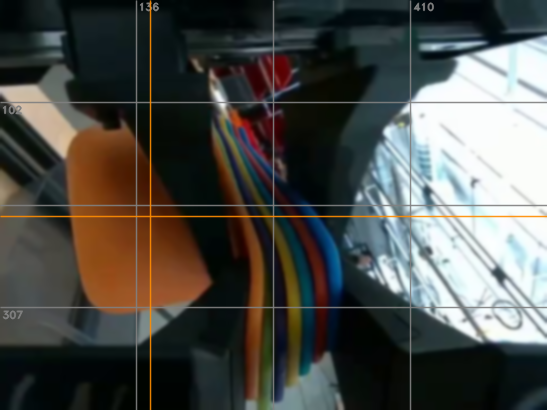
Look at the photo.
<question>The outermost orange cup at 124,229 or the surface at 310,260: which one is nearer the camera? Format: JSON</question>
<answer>{"answer": "surface at 310,260"}</answer>
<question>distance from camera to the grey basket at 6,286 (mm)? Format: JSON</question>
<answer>{"answer_mm": 275}</answer>
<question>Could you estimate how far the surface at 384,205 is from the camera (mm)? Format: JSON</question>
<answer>{"answer_mm": 5287}</answer>
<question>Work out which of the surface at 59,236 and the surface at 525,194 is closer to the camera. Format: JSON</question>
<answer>{"answer": "surface at 59,236"}</answer>
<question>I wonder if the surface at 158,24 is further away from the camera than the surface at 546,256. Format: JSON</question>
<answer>{"answer": false}</answer>
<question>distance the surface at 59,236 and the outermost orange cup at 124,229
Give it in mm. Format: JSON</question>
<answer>{"answer_mm": 370}</answer>
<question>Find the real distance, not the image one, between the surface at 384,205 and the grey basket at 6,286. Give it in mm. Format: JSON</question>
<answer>{"answer_mm": 5310}</answer>
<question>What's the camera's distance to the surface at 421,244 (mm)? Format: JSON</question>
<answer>{"answer_mm": 5009}</answer>
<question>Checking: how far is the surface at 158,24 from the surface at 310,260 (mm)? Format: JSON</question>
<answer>{"answer_mm": 64}</answer>
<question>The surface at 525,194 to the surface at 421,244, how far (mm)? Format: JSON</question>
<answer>{"answer_mm": 1628}</answer>
